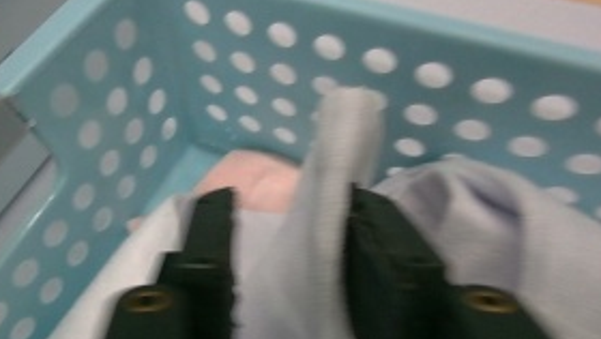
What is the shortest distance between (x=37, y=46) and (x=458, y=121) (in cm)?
11.9

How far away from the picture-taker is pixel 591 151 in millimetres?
129

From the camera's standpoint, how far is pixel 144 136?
16.9 cm

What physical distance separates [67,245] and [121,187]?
29mm

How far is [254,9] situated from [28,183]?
13.1 centimetres

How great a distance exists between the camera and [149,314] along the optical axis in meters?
0.065

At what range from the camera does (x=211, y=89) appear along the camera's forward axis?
0.175 metres

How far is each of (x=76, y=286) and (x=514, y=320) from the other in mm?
143

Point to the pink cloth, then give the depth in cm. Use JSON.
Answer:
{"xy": [258, 185], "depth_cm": 17.7}

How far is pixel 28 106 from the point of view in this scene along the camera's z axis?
0.393ft

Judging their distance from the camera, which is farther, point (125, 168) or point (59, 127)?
point (125, 168)

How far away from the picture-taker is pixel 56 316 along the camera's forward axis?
0.151 m

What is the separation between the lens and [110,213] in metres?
0.164

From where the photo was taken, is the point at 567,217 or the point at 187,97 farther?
the point at 187,97

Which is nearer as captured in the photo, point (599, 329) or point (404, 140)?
point (599, 329)

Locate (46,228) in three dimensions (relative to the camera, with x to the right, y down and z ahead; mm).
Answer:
(-80, 18, 137)

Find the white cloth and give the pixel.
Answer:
(301,295)

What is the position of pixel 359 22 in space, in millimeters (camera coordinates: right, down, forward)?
(15, -39, 128)

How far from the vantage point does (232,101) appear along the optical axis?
17.5 cm
